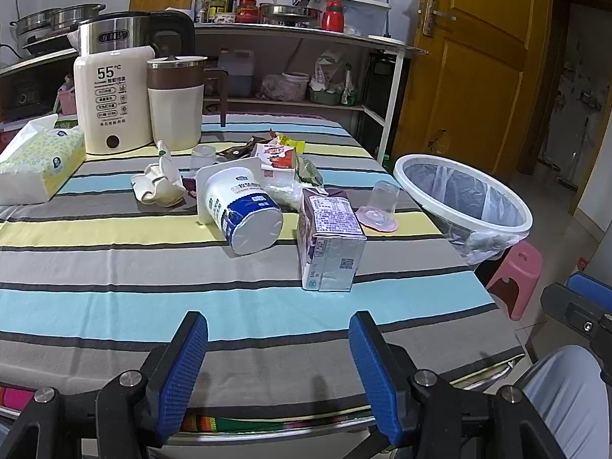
<question>Is the yogurt tub at pixel x=248, y=218 nearer the camera than the lined trash bin, or is it the reverse? Tell me briefly.</question>
<answer>Looks like the yogurt tub.</answer>
<question>How far does the yogurt tub at pixel x=248, y=218 extend at its longest? Use inches. Tell me briefly.</question>
<answer>It's 3.0 inches long.</answer>
<question>Let's figure out how wide the yogurt tub at pixel x=248, y=218 is. Use inches. Tell me briefly.</question>
<answer>1.8 inches</answer>
<question>Please report the distance between the lens and the cup at pixel x=378, y=214. Use inches. Tell me briefly.</question>
<answer>Around 12.2 inches.</answer>
<question>The cup at pixel x=378, y=214 from the lined trash bin at pixel x=479, y=223, distance? Use inches. Tell me briefly.</question>
<answer>Roughly 5.6 inches in a straight line.</answer>
